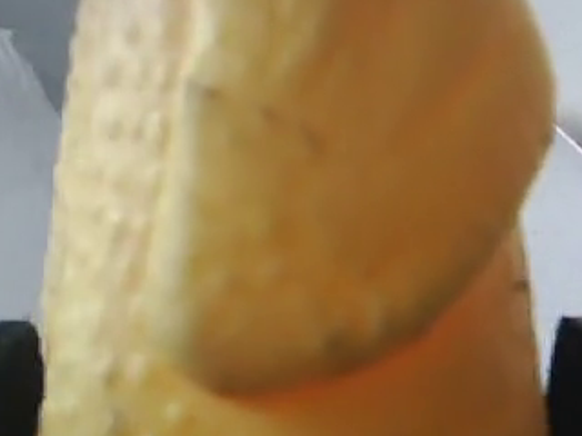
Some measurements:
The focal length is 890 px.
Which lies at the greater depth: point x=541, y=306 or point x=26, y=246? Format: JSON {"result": "point x=26, y=246"}
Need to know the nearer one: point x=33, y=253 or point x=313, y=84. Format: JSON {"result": "point x=313, y=84"}
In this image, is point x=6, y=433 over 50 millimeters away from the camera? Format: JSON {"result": true}
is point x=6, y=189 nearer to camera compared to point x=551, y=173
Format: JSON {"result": false}
